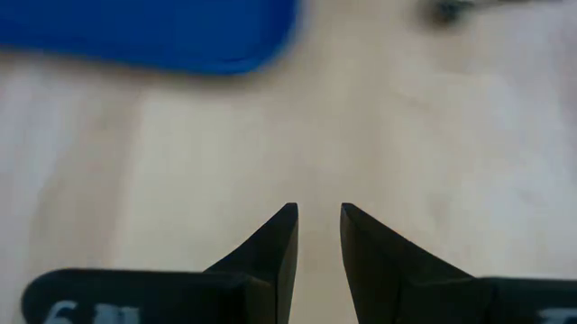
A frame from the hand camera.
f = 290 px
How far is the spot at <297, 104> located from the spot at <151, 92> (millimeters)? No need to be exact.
115
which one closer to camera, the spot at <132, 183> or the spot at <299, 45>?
spot at <132, 183>
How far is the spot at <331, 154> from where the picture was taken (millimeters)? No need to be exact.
234
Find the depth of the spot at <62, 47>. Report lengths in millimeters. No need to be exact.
202
